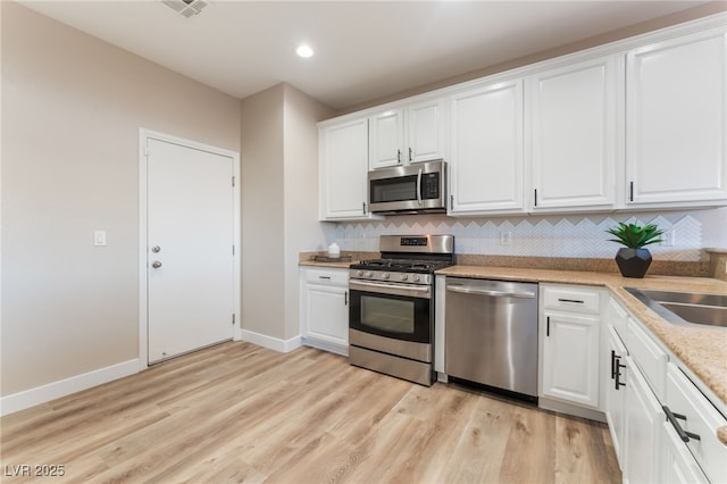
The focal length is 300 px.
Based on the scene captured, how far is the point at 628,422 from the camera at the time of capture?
1278mm

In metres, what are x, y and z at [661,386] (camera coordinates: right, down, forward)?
(0.92, 0.45, 0.94)

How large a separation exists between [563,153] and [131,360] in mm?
3911

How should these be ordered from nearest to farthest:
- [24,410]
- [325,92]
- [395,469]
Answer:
1. [395,469]
2. [24,410]
3. [325,92]

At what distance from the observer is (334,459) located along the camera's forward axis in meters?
1.64

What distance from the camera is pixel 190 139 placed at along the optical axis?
3080 mm

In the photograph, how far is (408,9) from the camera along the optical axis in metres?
2.13

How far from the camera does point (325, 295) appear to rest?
3180 millimetres

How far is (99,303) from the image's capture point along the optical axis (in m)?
2.46

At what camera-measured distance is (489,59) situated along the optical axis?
2766mm

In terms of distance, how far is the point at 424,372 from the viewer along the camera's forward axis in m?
2.47

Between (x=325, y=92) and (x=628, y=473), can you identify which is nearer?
(x=628, y=473)

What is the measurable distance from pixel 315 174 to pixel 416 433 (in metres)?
2.74

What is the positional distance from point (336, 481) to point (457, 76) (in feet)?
11.2

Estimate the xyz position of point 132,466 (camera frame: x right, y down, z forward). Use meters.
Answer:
(-1.19, 1.16, 1.57)

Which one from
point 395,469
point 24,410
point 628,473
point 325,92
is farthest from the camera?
point 325,92

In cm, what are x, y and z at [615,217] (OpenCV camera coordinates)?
(196, -19, 237)

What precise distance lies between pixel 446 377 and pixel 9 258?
3.25 meters

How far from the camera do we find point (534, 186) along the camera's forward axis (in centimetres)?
238

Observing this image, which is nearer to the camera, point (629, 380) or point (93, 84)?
point (629, 380)

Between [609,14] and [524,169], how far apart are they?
1.19 metres

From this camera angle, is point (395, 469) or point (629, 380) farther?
point (395, 469)

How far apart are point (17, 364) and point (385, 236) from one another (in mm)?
3024
